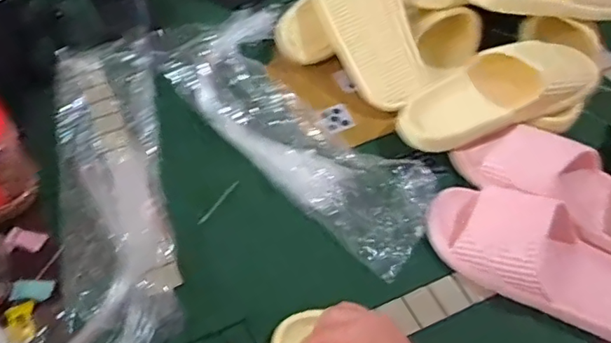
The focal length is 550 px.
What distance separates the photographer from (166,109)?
70.4cm

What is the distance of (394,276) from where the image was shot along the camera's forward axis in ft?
1.916

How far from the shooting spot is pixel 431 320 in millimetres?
559

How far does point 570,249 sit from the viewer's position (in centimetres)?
56.9

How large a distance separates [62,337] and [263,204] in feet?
0.829

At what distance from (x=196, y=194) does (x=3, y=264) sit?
21.8 centimetres

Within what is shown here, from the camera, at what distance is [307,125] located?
66.3 cm

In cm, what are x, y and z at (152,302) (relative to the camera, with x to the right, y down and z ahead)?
(-15.5, 13.2, 54.5)

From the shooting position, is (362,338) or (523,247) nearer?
(362,338)

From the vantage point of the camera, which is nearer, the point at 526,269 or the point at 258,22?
the point at 526,269

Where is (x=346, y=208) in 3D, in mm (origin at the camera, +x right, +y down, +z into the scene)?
(46, 42, 616)

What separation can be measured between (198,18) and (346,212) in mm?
401

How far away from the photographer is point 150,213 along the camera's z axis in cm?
62.2

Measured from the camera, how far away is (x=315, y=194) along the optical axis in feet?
2.063

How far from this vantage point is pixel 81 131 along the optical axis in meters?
0.681

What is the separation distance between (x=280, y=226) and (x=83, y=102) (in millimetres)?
307

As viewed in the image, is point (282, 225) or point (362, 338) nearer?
point (362, 338)

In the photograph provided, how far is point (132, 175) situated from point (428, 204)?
0.353 meters

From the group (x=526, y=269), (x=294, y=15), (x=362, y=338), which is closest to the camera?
(x=362, y=338)

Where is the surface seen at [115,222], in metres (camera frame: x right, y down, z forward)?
(-0.220, 0.059, 0.629)

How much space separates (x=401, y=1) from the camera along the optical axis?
0.719 metres

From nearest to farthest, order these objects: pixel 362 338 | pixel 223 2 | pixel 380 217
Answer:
pixel 362 338 < pixel 380 217 < pixel 223 2

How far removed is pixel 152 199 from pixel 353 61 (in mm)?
314
